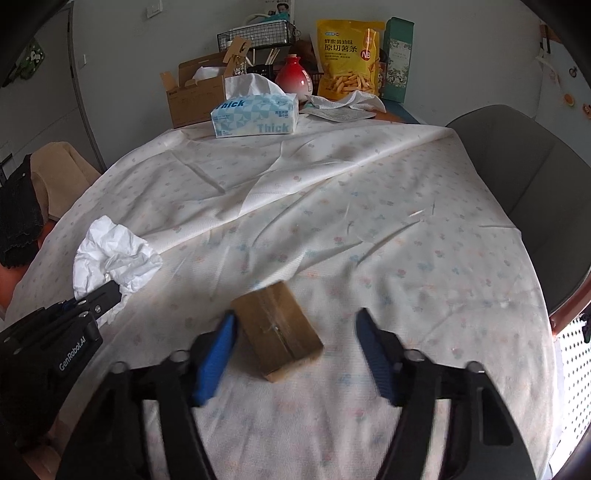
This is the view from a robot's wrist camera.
depth order the open carton vs the small taped cardboard box at (x=277, y=332) - farther: open carton
width of the small taped cardboard box at (x=277, y=332) (inches): 1.2
closest between the blue tissue box at (x=255, y=115) and the red vase: blue tissue box
line length the red vase at (x=294, y=78) to the open carton at (x=192, y=100) (inches): 10.2
